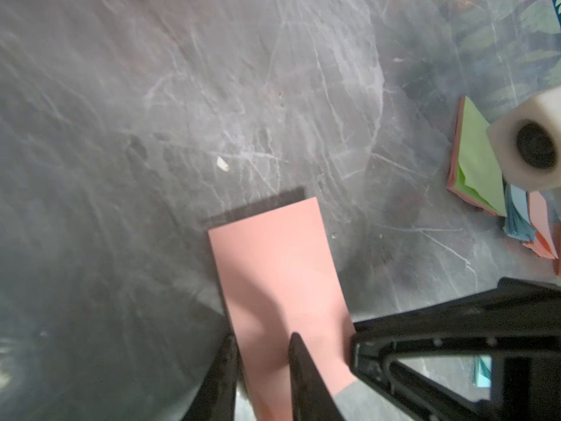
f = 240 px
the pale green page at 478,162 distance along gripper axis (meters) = 0.13
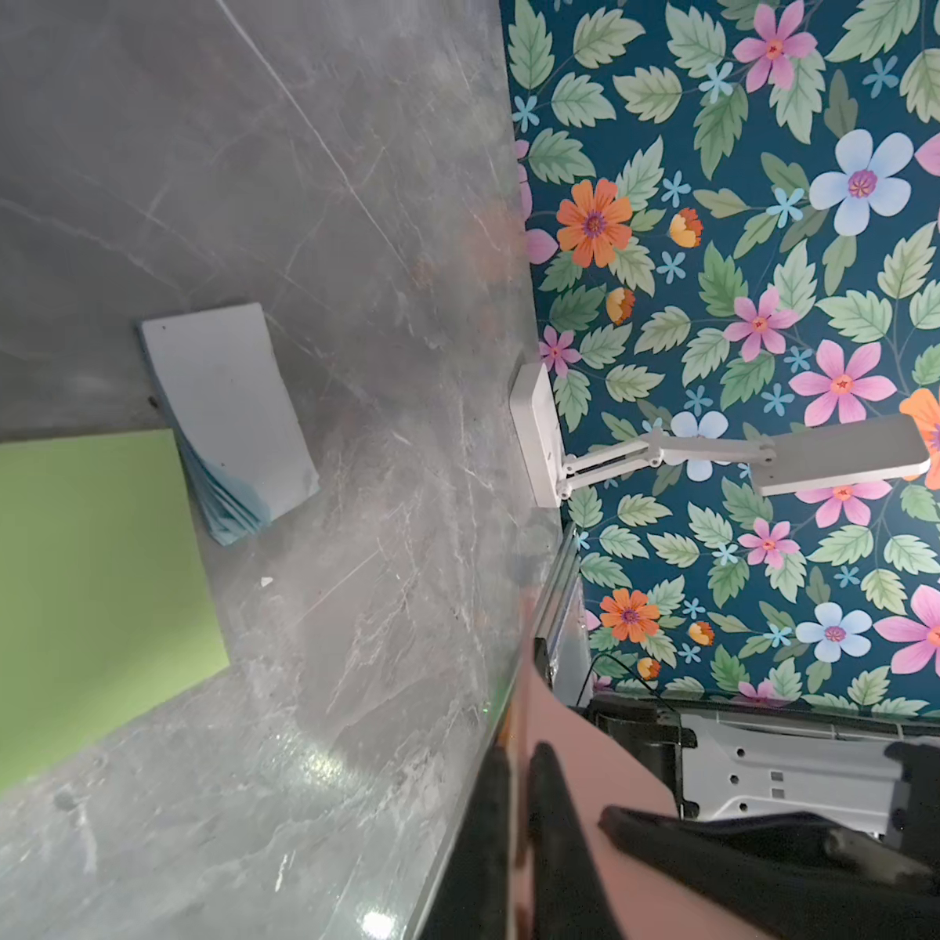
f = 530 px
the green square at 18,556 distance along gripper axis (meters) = 0.05
